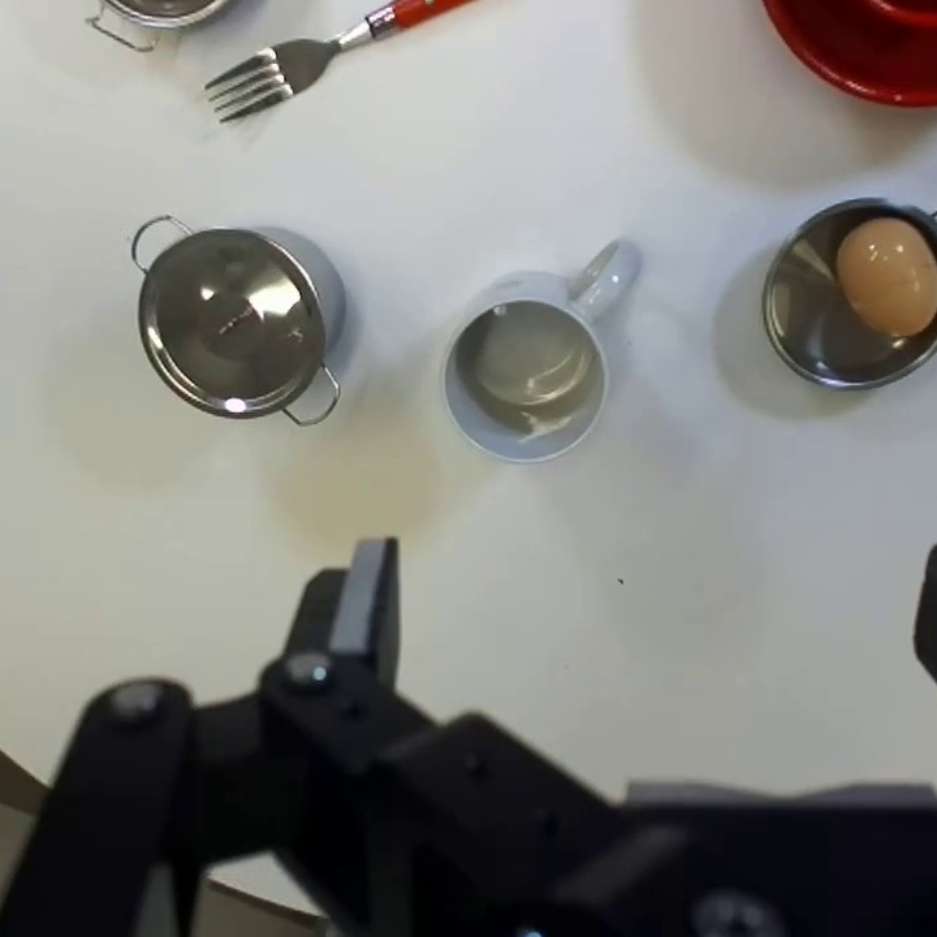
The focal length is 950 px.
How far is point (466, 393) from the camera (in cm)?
51.0
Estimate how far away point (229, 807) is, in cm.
11.0
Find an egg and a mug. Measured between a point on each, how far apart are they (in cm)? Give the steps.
Egg: at (888, 271), depth: about 47.0 cm
Mug: at (523, 375), depth: about 54.5 cm
Difference across the image: about 18.1 cm
Depth difference = 54.5 - 47.0 = 7.5 cm
Straight-line distance = sqrt(difference across the image^2 + depth difference^2) = sqrt(18.1^2 + 7.5^2) = 19.6 cm
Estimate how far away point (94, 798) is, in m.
0.092
